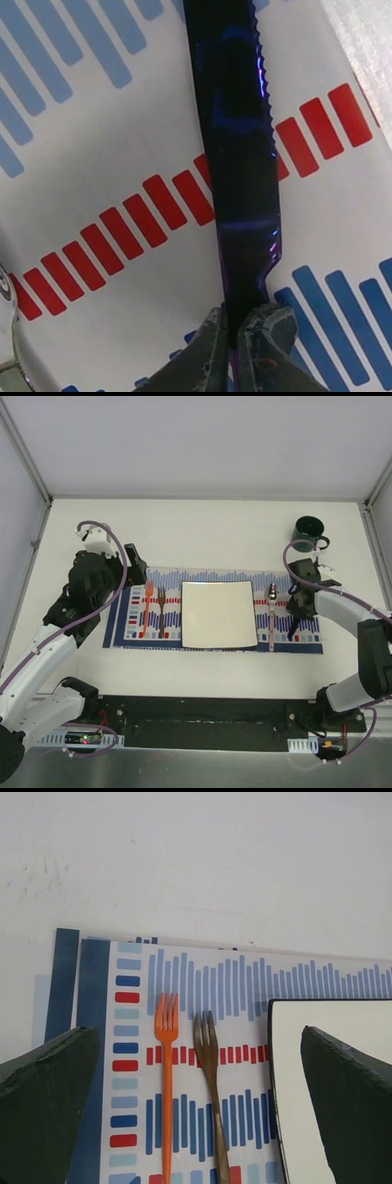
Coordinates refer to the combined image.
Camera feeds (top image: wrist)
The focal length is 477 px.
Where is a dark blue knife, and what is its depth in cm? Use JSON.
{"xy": [236, 133], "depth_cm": 12.9}
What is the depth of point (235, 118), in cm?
12.8
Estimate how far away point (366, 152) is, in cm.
13.2
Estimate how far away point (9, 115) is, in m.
0.13
